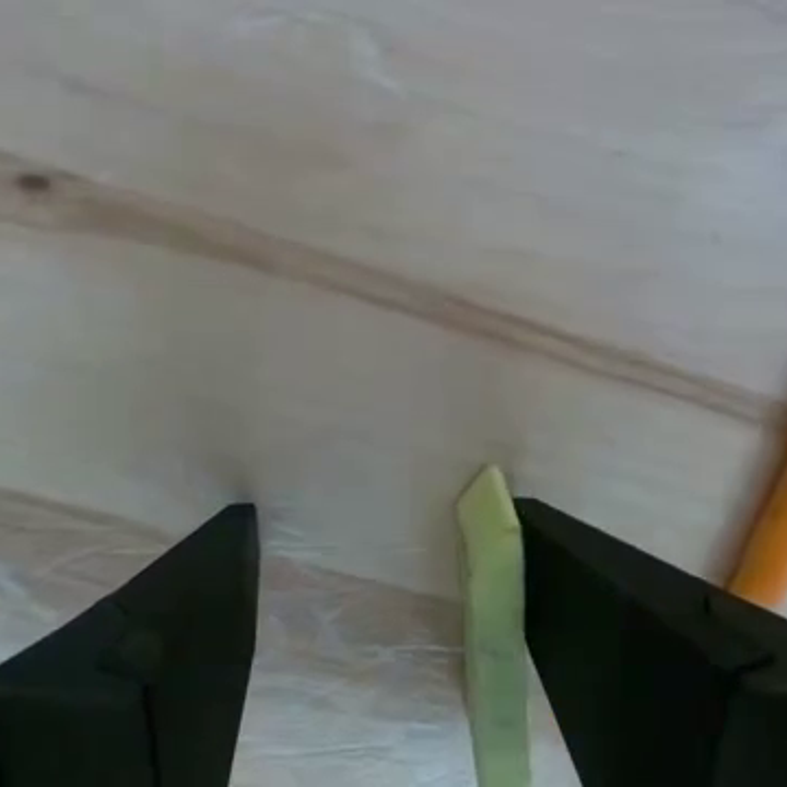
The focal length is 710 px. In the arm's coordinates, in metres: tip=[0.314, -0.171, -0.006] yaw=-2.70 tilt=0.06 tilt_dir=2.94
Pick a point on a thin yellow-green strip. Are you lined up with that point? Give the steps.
Thin yellow-green strip: pixel (488, 613)
Where the gripper would land: (374, 520)
Offset right in the image ≈ 0.016 m
Offset up in the image ≈ -0.009 m
Image right, in the arm's axes = (cos(yaw), sin(yaw)) = (cos(-2.70), sin(-2.70)) = (-0.904, -0.427)
Image up, in the arm's axes = (-sin(yaw), cos(yaw)) = (0.427, -0.904)
Move = offset right · image right + offset up · image up = 0.016 · (-0.904, -0.427) + (-0.009) · (0.427, -0.904) = (-0.018, 0.001) m
Target = tip + move = (0.314, -0.171) + (-0.018, 0.001) = (0.296, -0.170) m
Length of the move = √((-0.018)² + 0.001²) = 0.018 m
Lined up (within 0.02 m)? 0.018 < 0.02, so yes
